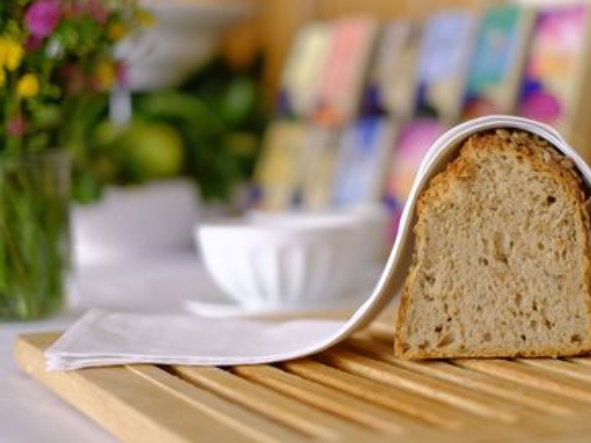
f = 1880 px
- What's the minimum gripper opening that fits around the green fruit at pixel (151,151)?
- about 6.7 cm
